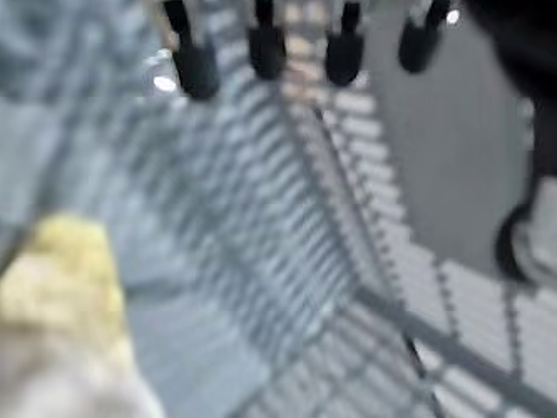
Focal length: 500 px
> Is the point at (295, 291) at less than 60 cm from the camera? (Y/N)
Y
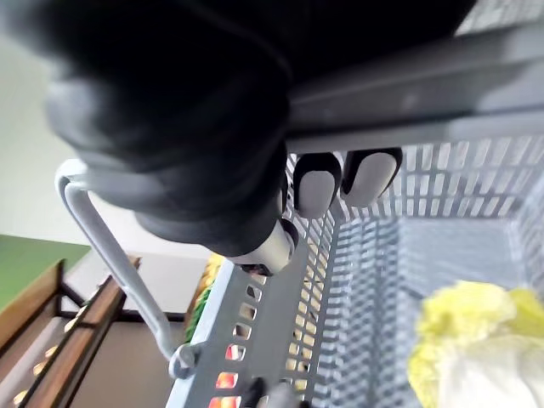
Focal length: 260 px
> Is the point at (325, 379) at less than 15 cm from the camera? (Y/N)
N
